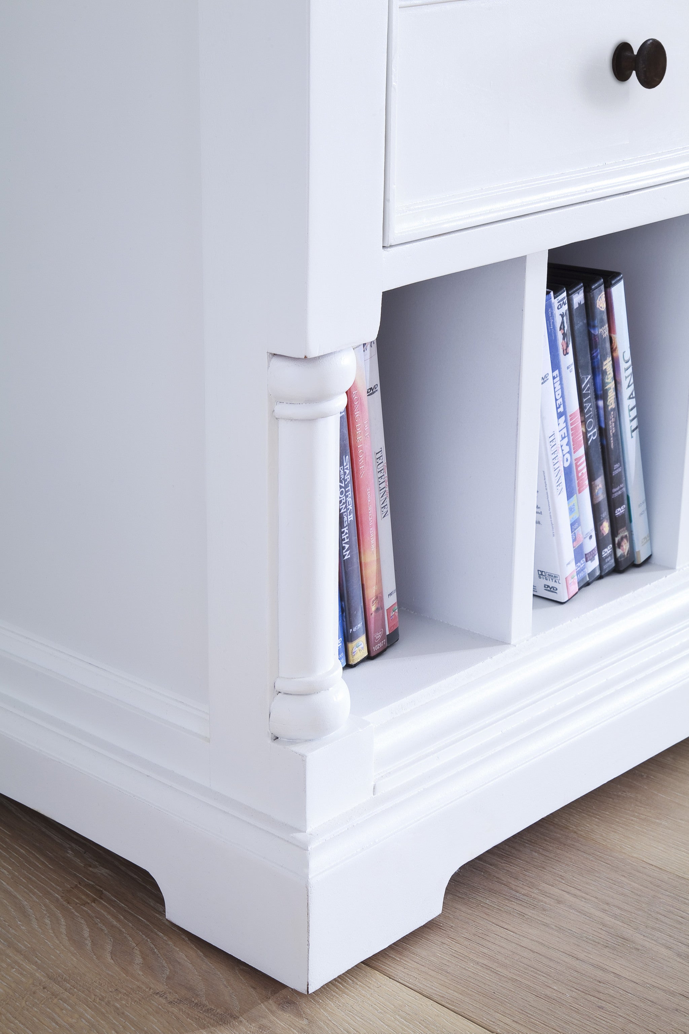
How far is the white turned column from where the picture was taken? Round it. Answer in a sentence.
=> Its depth is about 37 inches.
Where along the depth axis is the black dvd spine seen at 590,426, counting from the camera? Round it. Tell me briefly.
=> 47 inches.
